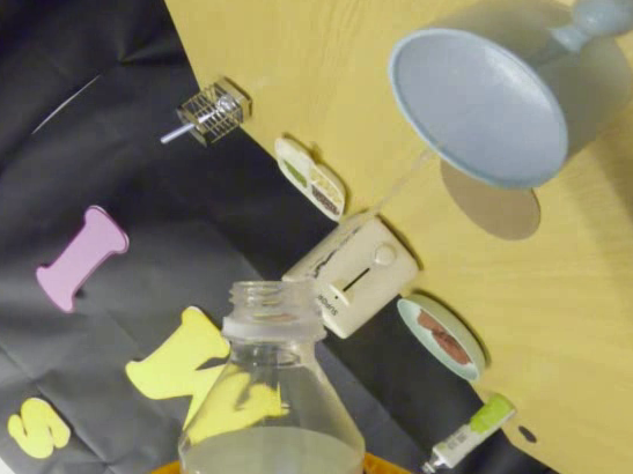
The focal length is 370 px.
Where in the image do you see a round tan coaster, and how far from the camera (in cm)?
(501, 210), 31.9 cm

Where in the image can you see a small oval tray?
(310, 178)

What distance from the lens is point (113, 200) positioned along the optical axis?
79.6 centimetres

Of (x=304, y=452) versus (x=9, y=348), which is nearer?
(x=304, y=452)

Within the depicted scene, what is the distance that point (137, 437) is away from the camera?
0.72 meters

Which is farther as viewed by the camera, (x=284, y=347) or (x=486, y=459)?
(x=486, y=459)

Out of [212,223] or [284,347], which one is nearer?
[284,347]

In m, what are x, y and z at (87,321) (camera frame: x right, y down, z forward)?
(-0.556, 0.217, 0.763)

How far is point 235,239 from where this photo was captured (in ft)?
2.58

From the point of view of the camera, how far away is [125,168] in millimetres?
804

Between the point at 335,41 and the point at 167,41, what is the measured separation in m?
0.81

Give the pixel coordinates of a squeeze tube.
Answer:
[472,432]

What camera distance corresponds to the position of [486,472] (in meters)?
0.68

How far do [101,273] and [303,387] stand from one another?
2.768 ft

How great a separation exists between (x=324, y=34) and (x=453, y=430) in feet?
2.91

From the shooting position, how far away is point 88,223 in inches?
31.06

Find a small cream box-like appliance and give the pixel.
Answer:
[358, 274]

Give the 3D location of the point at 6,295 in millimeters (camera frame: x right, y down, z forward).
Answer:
(-859, 138, 763)

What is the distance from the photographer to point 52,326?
0.76m

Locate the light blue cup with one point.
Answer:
(488,102)

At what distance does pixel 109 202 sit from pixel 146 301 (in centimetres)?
29.1

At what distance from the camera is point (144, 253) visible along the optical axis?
782mm

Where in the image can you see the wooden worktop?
(622, 321)
